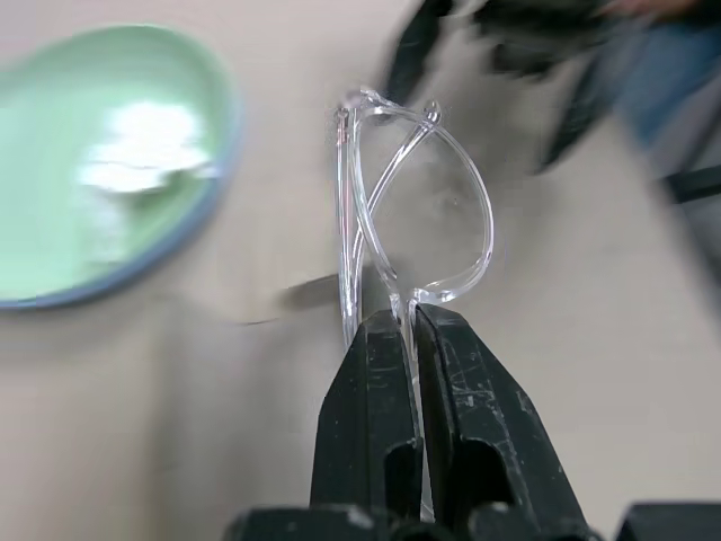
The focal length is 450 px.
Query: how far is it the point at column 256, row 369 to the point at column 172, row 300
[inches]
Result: 2.2
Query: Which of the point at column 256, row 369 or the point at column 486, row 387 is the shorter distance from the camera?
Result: point at column 486, row 387
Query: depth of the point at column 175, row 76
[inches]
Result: 10.6
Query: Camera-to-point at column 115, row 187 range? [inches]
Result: 9.5
